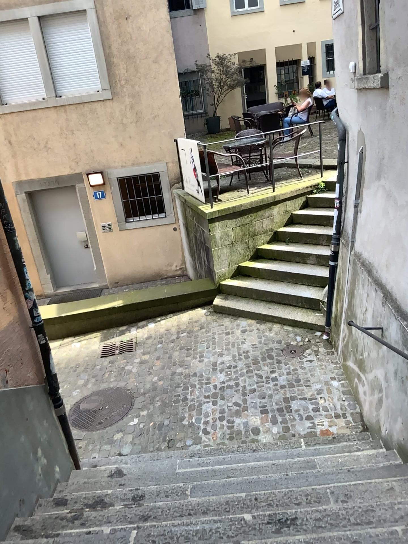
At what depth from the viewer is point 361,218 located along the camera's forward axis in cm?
423

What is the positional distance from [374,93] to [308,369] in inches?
113

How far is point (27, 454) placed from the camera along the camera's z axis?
3066mm

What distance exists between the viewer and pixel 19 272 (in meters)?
3.39

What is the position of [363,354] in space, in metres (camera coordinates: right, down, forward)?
(1.43, 0.79, 4.04)

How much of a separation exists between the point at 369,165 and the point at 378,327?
142 cm

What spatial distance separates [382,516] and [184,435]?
230 centimetres

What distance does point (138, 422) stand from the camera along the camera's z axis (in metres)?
4.62

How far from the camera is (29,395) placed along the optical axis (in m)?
3.18

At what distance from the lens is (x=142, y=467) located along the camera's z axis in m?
3.64

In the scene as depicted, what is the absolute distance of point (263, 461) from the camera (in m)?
3.43

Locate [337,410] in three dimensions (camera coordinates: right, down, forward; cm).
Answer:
(128, 137, 430)

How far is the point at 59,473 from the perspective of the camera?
354cm

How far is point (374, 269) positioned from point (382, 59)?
5.44ft

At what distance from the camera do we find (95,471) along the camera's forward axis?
3.66m

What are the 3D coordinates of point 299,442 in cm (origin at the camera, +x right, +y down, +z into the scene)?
(83, 151, 388)

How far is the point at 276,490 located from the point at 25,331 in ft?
6.56
